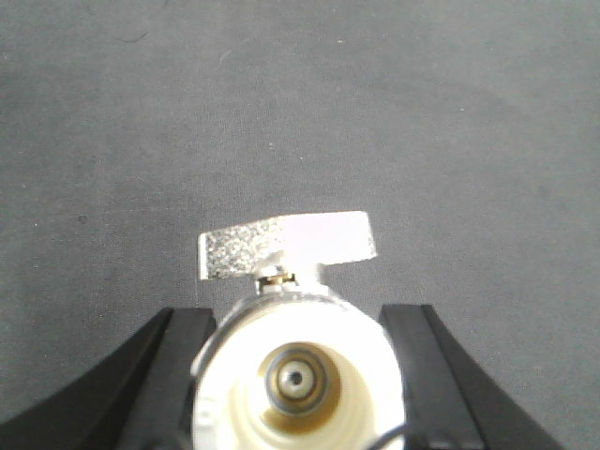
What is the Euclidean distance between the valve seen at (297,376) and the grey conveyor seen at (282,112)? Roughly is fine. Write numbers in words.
three hundred seventy-one millimetres
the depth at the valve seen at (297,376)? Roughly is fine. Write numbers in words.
one hundred five millimetres
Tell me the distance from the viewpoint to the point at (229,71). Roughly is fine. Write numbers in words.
four hundred seventy millimetres
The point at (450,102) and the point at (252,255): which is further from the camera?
the point at (450,102)
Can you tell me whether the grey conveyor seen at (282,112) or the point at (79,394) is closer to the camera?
the point at (79,394)
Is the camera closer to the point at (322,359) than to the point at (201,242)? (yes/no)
yes
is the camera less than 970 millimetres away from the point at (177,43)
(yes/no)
yes
